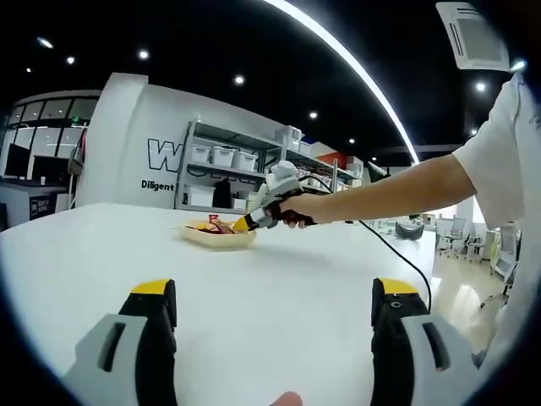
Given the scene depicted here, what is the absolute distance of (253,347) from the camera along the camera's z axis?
0.353ft

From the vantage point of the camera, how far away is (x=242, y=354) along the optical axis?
0.097 meters

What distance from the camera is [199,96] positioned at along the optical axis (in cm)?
251.7

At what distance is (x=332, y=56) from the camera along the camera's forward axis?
1.818m

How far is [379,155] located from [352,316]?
566.0 cm

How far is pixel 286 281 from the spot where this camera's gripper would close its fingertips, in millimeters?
148

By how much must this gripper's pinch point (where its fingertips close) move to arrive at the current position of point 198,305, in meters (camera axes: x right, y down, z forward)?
(-0.078, 0.058, 0.029)

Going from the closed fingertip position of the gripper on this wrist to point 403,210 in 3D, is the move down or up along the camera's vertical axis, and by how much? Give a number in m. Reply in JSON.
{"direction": "up", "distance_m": 0.038}

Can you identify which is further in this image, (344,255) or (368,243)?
(368,243)

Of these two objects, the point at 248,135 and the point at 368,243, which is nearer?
the point at 368,243

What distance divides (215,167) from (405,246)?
2.196 metres

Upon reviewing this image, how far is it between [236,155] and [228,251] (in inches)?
88.85

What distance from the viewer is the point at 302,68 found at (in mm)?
2208

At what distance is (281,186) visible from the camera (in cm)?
38.8

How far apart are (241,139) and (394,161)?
14.853ft

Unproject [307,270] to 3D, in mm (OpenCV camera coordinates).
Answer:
(61, 125, 312)

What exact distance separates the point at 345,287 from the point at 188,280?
230 millimetres

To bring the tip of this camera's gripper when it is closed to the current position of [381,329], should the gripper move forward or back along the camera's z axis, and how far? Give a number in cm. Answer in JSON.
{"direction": "back", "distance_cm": 6.6}

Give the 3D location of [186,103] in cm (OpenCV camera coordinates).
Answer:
(-147.5, -166.2, 238.9)

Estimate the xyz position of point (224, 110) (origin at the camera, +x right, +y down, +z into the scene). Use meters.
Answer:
(-0.899, -1.661, 2.814)

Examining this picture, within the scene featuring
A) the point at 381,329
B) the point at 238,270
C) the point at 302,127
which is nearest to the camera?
the point at 381,329

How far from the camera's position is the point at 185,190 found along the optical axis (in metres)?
2.303

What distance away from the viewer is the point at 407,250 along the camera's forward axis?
494mm

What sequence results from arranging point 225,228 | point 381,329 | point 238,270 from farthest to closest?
point 225,228
point 238,270
point 381,329

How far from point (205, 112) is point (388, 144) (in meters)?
4.652

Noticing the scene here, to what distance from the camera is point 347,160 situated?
454.0 centimetres
